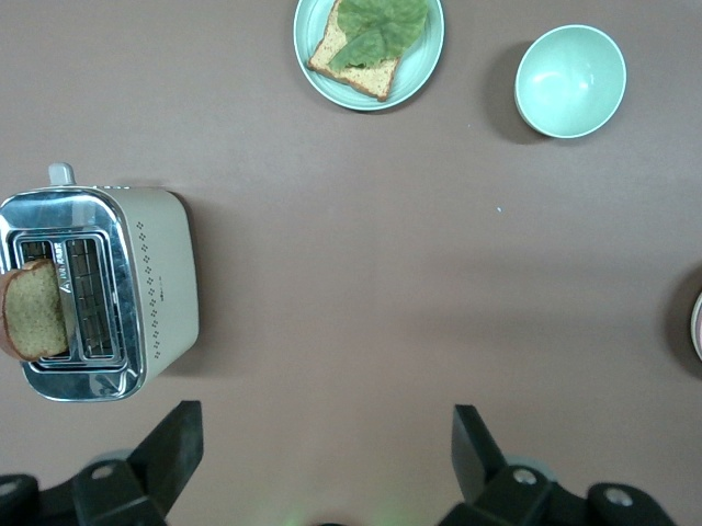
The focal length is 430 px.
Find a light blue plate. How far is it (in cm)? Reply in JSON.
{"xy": [418, 63], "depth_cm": 57.0}
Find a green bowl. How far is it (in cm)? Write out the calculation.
Location: (572, 73)
Endpoints: (570, 25), (570, 137)
Span in the image = 137 - 25 = 112 px
Physical span ≈ 13.5 cm
Depth = focal length * physical span / span in the image = 430 * 13.5 / 112 = 51.8 cm
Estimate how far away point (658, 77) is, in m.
0.567
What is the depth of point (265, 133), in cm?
60.4
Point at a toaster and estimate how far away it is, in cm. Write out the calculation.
Location: (117, 243)
Endpoints: (90, 187), (109, 400)
Span in the image = sqrt((109 - 90)^2 + (400 - 187)^2) = 214 px
Physical span ≈ 25.0 cm
Depth = focal length * physical span / span in the image = 430 * 25.0 / 214 = 50.2 cm
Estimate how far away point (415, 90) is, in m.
0.567
